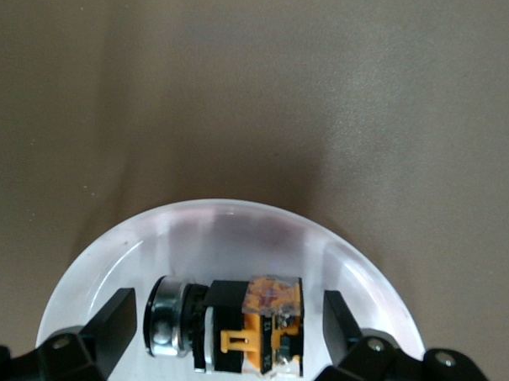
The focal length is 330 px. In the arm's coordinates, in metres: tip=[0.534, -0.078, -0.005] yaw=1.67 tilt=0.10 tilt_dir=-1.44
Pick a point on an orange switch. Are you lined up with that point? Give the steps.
Orange switch: pixel (261, 325)
Going straight down, the gripper lands at: (232, 298)
Offset right in the image ≈ 0.017 m
Offset up in the image ≈ 0.006 m (measured parallel to the ground, though from here the point appears below the landing spot)
Image right, in the arm's axes = (cos(yaw), sin(yaw)) = (cos(1.67), sin(1.67)) = (-0.099, 0.995)
Image up, in the arm's axes = (-sin(yaw), cos(yaw)) = (-0.995, -0.099)
Move = offset right × image right + offset up × image up = 0.017 × (-0.099, 0.995) + 0.006 × (-0.995, -0.099) = (-0.008, 0.016) m
Target = tip + move = (0.534, -0.078) + (-0.008, 0.016) = (0.526, -0.062) m
Distance to move = √((-0.008)² + 0.016²) = 0.018 m
Lined up (within 0.02 m)? 0.018 < 0.02, so yes
